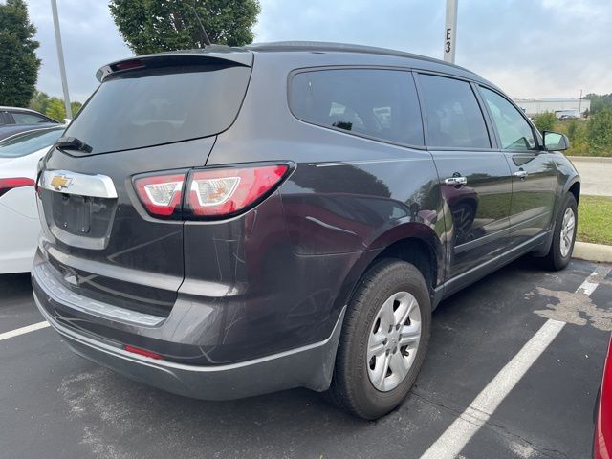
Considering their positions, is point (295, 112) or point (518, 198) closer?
point (295, 112)

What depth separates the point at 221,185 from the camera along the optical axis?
1784 mm

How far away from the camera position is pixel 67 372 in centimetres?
305

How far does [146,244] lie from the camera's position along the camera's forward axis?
1.91 meters

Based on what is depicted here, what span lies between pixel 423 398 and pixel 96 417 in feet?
5.75

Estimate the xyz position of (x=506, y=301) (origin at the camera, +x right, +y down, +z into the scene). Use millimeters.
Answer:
(1660, 598, 4062)

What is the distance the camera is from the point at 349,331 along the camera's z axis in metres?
2.21

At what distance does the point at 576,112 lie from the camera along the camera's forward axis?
48656 mm

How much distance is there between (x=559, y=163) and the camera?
4.44 metres

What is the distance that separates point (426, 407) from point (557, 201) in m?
2.68

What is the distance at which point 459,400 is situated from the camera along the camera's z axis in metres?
2.67

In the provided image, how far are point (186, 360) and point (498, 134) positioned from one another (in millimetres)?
2903

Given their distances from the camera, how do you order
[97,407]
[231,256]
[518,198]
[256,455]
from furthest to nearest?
[518,198] > [97,407] > [256,455] > [231,256]

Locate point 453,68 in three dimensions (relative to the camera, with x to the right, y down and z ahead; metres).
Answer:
(1.02, -1.11, 3.38)

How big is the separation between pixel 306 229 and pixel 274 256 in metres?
0.18

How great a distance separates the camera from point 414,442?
2.33 meters

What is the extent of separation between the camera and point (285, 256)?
6.19 feet

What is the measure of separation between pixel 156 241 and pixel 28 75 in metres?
24.7

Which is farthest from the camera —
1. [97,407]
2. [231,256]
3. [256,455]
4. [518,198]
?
[518,198]

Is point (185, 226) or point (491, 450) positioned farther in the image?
point (491, 450)

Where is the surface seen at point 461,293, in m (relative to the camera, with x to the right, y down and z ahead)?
(1.35, 0.55, 4.27)

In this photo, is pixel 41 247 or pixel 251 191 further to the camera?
pixel 41 247

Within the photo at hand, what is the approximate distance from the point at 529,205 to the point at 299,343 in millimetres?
2664
